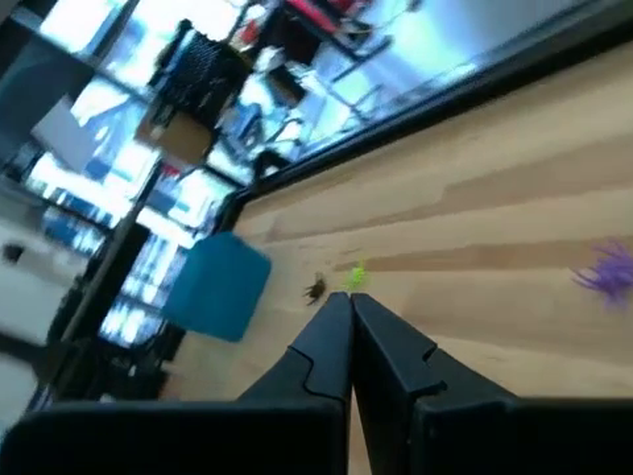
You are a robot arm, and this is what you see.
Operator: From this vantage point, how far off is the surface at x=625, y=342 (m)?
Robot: 0.18
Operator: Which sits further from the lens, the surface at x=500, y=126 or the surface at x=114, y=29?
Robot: surface at x=114, y=29
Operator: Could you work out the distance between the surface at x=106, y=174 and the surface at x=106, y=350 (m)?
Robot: 2.98
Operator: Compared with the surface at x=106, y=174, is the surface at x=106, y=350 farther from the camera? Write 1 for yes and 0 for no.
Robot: 0
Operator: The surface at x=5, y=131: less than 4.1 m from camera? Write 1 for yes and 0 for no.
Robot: 1
